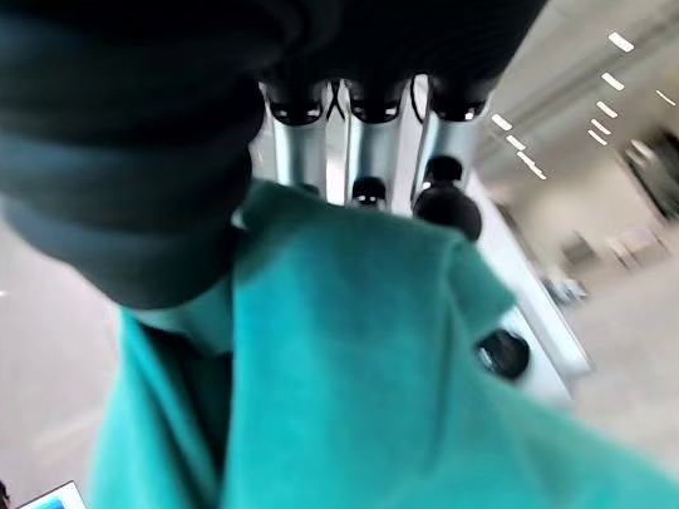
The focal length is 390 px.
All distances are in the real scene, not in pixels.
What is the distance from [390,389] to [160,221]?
0.156ft

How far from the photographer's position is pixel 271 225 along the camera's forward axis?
0.267 ft

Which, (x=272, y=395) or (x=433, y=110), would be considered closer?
(x=272, y=395)

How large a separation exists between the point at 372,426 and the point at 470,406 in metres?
0.018

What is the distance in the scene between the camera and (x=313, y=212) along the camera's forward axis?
0.273 ft

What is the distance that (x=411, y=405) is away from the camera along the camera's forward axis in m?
0.069

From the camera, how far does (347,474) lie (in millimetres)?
62

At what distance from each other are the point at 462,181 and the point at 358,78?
0.049 meters

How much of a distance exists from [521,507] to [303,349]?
0.146ft

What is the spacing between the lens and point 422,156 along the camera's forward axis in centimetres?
11.8

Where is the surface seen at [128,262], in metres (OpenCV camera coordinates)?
(-0.035, 0.001, 0.064)

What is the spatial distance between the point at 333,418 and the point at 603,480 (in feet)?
0.178

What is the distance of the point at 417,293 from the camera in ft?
0.253

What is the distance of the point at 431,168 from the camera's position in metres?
0.118

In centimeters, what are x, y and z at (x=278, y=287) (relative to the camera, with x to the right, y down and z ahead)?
(-1.2, 0.6, 7.5)

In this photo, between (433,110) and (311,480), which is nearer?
(311,480)

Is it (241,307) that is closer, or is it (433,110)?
(241,307)

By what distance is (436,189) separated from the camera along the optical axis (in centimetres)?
11.6

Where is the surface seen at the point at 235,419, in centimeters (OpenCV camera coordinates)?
(-1.8, 2.8, 6.7)

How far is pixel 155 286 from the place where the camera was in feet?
0.228
